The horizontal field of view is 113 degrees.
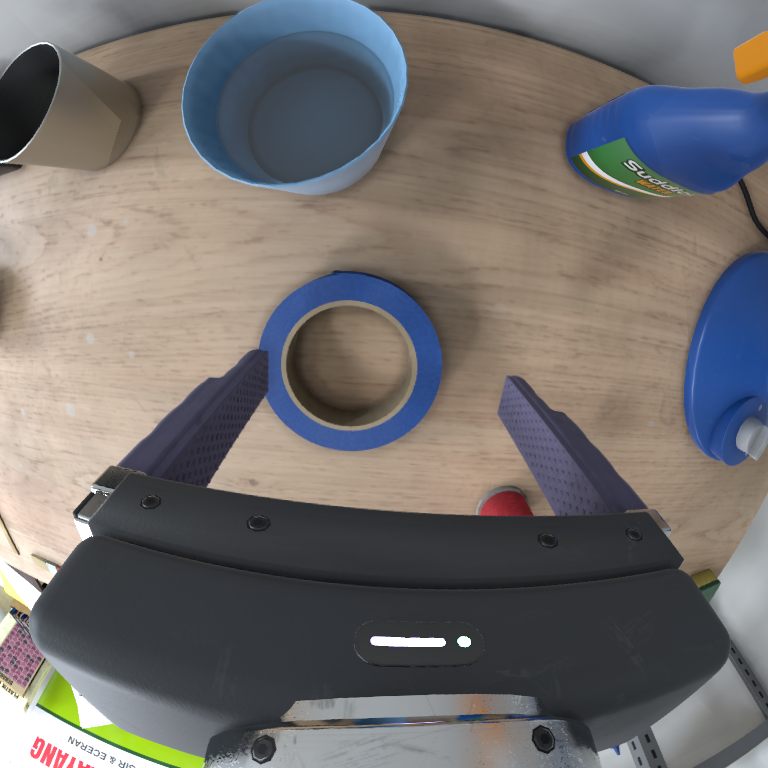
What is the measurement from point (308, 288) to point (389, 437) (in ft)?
0.345

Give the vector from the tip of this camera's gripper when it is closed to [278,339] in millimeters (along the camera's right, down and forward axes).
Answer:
(-64, -26, 16)

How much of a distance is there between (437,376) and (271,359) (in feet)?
0.331

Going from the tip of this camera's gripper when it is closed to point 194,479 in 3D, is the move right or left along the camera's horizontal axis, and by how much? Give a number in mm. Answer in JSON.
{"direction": "left", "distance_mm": 64}

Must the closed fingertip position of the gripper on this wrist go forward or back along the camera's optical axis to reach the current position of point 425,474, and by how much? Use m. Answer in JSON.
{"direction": "forward", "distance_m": 0.078}

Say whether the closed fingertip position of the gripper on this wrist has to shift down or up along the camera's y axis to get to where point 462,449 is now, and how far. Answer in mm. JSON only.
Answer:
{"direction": "down", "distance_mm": 49}

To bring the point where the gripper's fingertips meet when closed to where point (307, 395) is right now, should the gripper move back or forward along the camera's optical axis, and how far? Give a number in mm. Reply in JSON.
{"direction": "forward", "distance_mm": 47}

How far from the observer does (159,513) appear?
0.215 feet

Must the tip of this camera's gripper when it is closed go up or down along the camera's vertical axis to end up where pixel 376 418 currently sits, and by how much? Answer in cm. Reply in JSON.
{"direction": "down", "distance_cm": 2.2}

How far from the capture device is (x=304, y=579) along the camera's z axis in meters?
0.060

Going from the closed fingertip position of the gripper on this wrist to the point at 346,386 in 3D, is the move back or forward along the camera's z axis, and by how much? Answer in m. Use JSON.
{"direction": "forward", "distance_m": 0.053}

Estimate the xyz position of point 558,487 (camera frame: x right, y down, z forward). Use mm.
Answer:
(66, 39, 134)

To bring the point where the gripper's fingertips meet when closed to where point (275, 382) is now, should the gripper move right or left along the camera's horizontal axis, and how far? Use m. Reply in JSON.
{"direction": "left", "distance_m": 0.068}

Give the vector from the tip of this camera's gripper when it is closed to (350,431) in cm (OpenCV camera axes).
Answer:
(-2.3, 3.1, 3.7)

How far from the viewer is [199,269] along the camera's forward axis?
23.2cm

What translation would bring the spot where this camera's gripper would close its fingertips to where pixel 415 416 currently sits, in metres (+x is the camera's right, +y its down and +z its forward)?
(0.018, 0.021, 0.034)

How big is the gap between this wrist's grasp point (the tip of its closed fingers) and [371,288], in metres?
0.054

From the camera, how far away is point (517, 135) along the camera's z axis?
0.204m

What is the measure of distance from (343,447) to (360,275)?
109 mm

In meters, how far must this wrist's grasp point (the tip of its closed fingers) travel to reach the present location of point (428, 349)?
0.037
